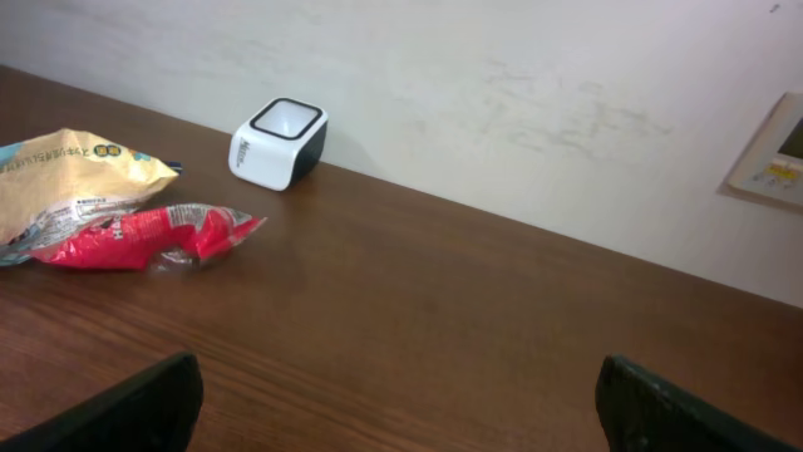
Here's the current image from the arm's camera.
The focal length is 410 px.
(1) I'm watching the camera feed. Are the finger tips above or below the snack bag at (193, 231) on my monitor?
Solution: below
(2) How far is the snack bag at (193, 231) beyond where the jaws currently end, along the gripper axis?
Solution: 24cm
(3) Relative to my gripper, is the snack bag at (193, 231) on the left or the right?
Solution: left
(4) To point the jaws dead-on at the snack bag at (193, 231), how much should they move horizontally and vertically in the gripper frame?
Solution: 17cm left; 8cm down
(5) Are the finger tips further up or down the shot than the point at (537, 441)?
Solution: up
